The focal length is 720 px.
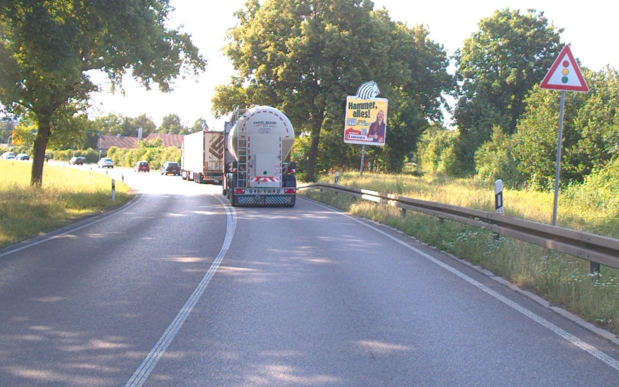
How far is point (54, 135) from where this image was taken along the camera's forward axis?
36936mm

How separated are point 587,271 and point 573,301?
141 cm

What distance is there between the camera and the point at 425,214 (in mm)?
19912

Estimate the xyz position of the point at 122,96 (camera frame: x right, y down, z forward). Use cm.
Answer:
(-1147, -567, 4453)

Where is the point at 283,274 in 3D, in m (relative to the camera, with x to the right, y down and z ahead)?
(-0.38, 1.12, 10.56)

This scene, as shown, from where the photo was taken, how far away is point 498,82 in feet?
219

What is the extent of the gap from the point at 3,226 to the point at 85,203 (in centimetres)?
1115

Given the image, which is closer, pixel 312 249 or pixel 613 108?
pixel 312 249

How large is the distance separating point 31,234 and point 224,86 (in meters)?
34.1

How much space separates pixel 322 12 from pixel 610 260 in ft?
131

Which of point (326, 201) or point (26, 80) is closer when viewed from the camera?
point (26, 80)

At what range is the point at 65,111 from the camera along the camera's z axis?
1437 inches

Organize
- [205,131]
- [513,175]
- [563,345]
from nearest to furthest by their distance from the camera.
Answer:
1. [563,345]
2. [513,175]
3. [205,131]

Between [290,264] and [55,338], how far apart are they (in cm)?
529

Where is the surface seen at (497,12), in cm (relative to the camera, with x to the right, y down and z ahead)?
(1899, -1735, 7167)

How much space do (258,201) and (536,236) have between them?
59.1ft

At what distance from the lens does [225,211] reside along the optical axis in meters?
25.1

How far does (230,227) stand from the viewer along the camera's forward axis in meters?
18.4

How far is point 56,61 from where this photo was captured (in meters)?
21.9

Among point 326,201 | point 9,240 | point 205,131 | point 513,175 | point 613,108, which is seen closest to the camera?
point 9,240

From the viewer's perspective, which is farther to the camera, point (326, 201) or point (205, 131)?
point (205, 131)

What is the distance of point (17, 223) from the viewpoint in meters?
18.9

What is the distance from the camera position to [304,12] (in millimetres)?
46497
